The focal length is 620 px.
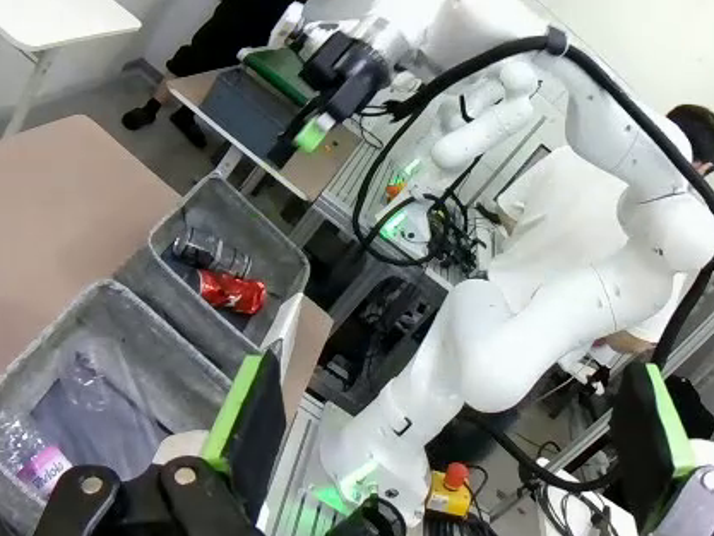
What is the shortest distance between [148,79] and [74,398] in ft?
10.601

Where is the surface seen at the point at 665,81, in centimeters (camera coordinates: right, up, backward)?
(183.9, 110.5, -328.1)

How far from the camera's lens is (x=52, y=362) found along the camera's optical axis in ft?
1.952

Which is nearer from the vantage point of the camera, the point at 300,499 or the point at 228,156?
the point at 300,499

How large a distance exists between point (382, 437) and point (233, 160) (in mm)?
1336

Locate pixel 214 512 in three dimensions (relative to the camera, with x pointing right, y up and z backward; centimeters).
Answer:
(-2.2, -3.7, -8.7)

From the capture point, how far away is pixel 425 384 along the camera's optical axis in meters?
0.920

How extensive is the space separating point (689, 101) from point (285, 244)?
3.289 metres

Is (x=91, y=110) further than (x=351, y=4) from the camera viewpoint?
No

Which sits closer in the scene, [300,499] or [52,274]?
[52,274]

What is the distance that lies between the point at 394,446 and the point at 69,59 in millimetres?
2458

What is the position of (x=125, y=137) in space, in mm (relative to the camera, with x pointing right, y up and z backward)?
(-1129, 612, -2830)

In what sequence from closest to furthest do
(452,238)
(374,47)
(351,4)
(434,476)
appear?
(374,47) < (434,476) < (452,238) < (351,4)

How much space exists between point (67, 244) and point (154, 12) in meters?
2.765

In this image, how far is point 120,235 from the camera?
0.884 m

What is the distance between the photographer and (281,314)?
0.882 m

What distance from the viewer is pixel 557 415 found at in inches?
132.72

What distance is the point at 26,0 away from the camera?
3.903 feet

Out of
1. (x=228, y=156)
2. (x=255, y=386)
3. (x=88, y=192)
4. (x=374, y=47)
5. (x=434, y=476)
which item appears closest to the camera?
(x=255, y=386)

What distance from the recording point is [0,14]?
1.068 metres

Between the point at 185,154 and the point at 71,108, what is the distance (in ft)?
2.205

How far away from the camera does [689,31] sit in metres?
3.133

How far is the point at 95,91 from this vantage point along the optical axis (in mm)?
2966
